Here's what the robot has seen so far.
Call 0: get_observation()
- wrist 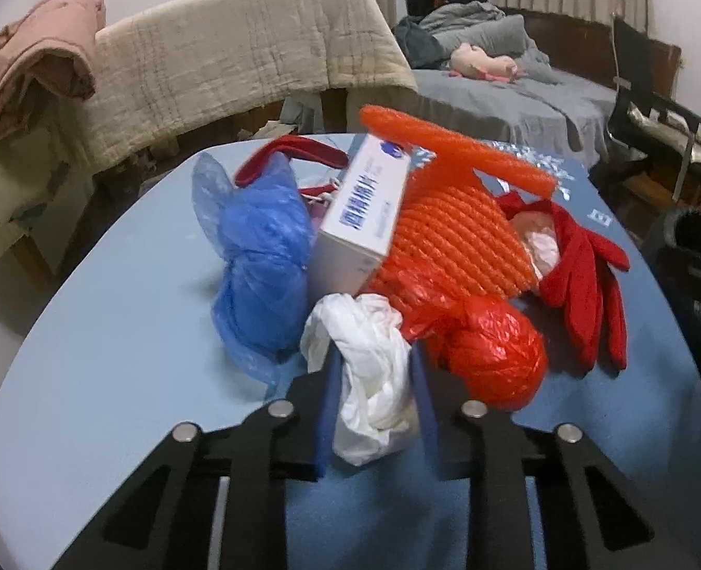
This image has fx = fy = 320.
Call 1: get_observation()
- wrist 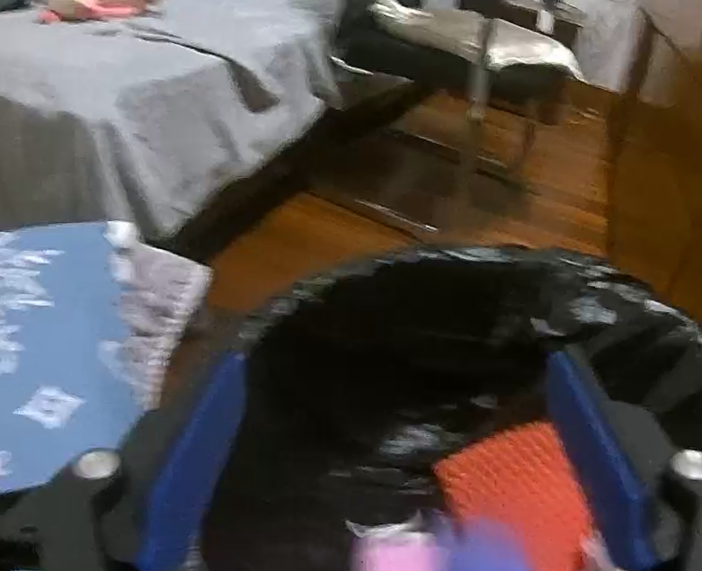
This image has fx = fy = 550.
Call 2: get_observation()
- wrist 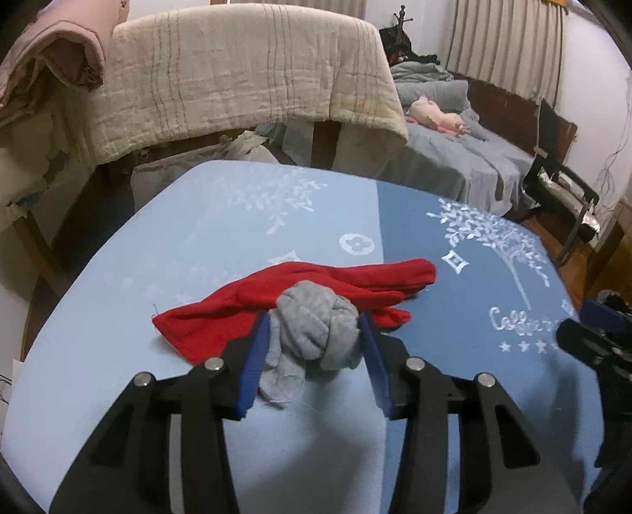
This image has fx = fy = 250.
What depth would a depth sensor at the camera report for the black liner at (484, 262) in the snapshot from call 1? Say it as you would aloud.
Three hundred fifty-nine millimetres
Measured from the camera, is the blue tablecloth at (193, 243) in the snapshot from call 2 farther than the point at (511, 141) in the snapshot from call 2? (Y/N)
N
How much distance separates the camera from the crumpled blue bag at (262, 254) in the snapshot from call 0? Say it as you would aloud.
One hundred thirty-two millimetres
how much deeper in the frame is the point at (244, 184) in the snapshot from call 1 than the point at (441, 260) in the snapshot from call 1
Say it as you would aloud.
Eight hundred twelve millimetres
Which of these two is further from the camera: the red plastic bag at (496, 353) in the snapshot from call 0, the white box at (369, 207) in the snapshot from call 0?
The white box
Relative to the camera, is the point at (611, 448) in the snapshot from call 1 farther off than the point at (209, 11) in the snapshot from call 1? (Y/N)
N
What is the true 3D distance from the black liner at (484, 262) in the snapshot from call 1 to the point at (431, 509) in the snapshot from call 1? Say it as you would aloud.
One hundred seventy-five millimetres
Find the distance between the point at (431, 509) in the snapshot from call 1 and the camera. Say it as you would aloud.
Three hundred sixty millimetres
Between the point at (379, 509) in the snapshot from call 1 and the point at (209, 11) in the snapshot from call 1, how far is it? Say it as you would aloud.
One thousand one hundred fifty-two millimetres
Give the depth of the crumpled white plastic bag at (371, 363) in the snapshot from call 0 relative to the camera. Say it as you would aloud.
One hundred thirteen millimetres
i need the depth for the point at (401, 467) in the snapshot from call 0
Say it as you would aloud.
One hundred twenty-three millimetres
